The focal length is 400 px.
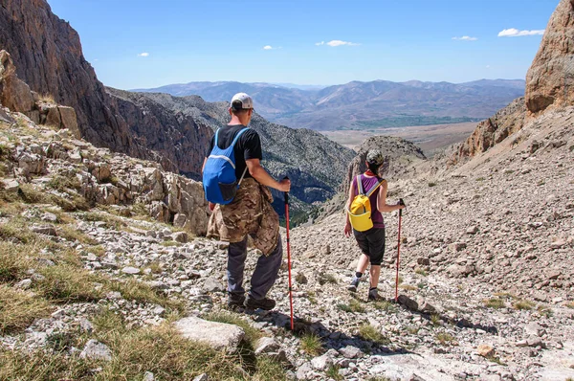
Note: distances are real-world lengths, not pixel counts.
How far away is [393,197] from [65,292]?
19968 mm

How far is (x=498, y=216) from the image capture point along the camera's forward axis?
12.4 meters

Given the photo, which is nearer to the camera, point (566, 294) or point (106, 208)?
point (566, 294)

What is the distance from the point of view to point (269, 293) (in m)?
6.30

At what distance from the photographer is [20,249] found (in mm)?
5039

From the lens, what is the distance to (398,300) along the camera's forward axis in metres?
6.89

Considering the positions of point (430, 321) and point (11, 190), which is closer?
point (430, 321)

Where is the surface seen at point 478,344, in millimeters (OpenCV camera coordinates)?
(2757, 2207, 5805)

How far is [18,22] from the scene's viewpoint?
161ft

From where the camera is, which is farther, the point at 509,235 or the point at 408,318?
the point at 509,235

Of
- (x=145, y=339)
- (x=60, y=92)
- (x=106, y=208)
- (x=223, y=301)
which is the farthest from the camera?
(x=60, y=92)

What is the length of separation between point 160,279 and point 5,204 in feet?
12.6

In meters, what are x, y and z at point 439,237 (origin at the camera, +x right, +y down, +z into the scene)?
(4.68, 1.45, 12.38)

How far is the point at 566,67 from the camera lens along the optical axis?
22406 millimetres

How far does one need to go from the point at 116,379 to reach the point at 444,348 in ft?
13.7

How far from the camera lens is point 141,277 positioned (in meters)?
5.86

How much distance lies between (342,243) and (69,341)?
12462 millimetres

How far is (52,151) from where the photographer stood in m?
11.4

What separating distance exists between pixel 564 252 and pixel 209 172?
9.07 m

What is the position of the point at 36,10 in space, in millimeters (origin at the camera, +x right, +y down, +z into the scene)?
(-33629, -24241, 54281)

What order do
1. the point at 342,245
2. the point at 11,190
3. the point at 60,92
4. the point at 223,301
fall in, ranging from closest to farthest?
the point at 223,301
the point at 11,190
the point at 342,245
the point at 60,92

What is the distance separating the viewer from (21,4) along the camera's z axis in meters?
50.8

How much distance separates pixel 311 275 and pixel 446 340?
2884 millimetres
